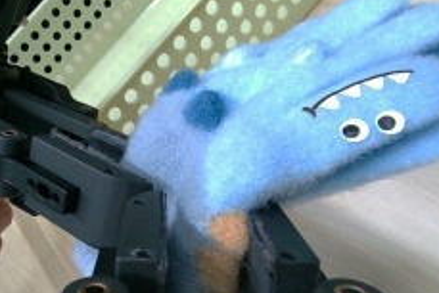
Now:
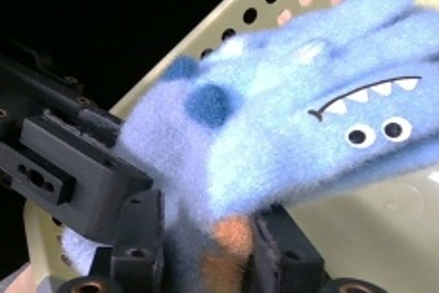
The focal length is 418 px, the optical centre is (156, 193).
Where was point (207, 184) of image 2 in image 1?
moved
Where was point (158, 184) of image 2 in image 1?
moved
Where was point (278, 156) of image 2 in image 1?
moved
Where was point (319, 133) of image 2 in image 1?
moved
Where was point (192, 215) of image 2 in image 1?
moved
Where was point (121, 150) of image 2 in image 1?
moved
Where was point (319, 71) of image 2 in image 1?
moved
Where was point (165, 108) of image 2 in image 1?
moved
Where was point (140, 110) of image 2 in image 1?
moved
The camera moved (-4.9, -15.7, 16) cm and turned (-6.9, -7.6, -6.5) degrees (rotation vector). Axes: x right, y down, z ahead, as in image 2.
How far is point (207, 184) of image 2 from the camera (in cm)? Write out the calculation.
In image 1: it moved, so can't triangulate
Depth by eye ≈ 9.8 cm
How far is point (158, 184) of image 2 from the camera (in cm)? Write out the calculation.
In image 1: it moved, so can't triangulate
Depth by eye ≈ 12.1 cm
